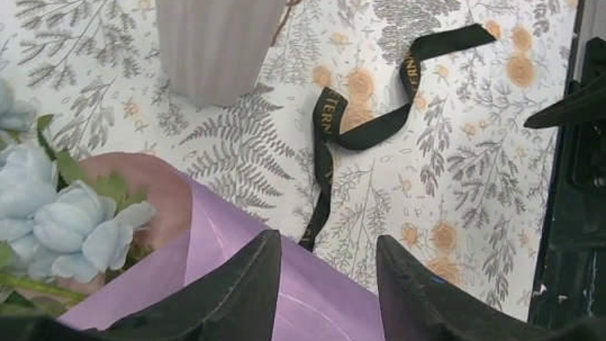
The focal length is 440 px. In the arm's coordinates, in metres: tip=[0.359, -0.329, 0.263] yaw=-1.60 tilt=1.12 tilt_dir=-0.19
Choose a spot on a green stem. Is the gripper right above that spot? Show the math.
Green stem: pixel (3, 279)
Spot straight below the gripper: (239, 266)
Offset right in the picture ≈ -0.159 m
Offset up in the picture ≈ -0.014 m
Picture right, in the arm's axes = (cos(yaw), sin(yaw)) = (cos(-1.60), sin(-1.60)) = (-0.029, -1.000)
Picture up, in the arm's axes = (-sin(yaw), cos(yaw)) = (1.000, -0.029)
Move = offset right × picture right + offset up × picture up = -0.159 × (-0.029, -1.000) + (-0.014) × (1.000, -0.029) = (-0.009, 0.159) m
Goal = tip + move = (0.359, -0.329) + (-0.009, 0.159) = (0.350, -0.170) m
Distance to move = √((-0.009)² + 0.159²) = 0.159 m
Lined up (within 0.02 m)? 0.159 ≥ 0.02, so no
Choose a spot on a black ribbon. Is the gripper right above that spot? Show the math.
Black ribbon: pixel (435, 44)
Spot straight below the gripper: (239, 266)
Offset right in the picture ≈ 0.192 m
Offset up in the picture ≈ 0.236 m
Picture right, in the arm's axes = (cos(yaw), sin(yaw)) = (cos(-1.60), sin(-1.60)) = (-0.029, -1.000)
Picture up, in the arm's axes = (-sin(yaw), cos(yaw)) = (1.000, -0.029)
Move = offset right × picture right + offset up × picture up = 0.192 × (-0.029, -1.000) + 0.236 × (1.000, -0.029) = (0.230, -0.199) m
Goal = tip + move = (0.359, -0.329) + (0.230, -0.199) = (0.589, -0.528) m
Distance to move = √(0.230² + (-0.199)²) = 0.304 m
Lined up (within 0.02 m)? 0.304 ≥ 0.02, so no
